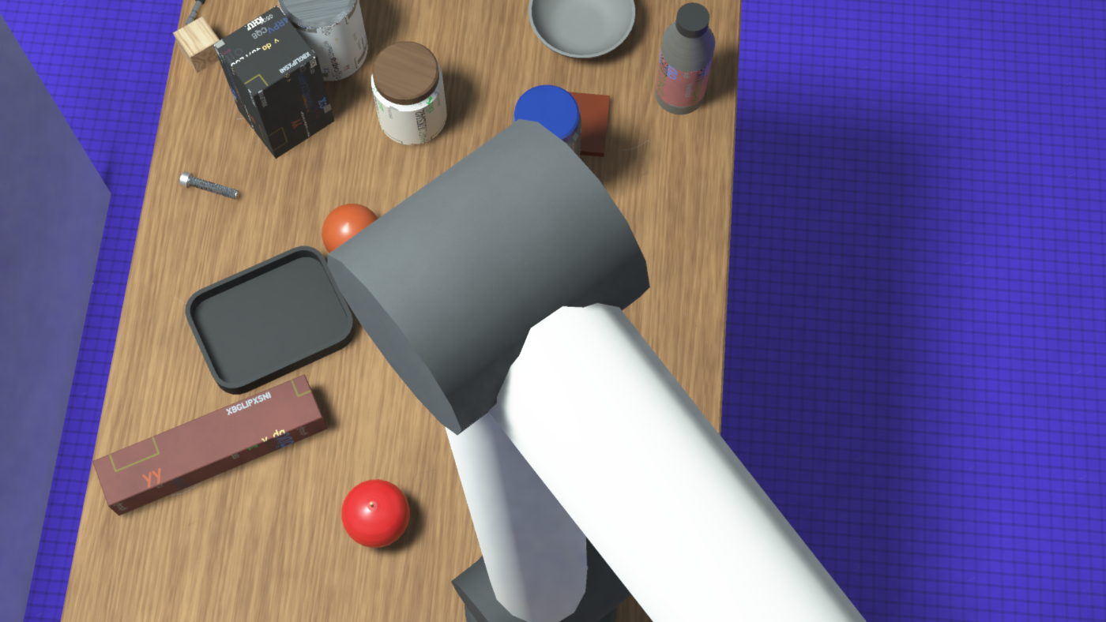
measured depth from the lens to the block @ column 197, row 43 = 1.52 m
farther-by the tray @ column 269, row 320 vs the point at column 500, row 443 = 0.64 m
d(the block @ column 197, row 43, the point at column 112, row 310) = 0.75 m
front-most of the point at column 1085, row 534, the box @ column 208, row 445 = the box @ column 208, row 445
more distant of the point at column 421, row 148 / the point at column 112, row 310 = the point at column 112, row 310
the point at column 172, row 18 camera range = 2.33 m
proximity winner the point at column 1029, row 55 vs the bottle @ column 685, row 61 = the bottle @ column 685, row 61
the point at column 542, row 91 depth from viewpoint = 1.38 m
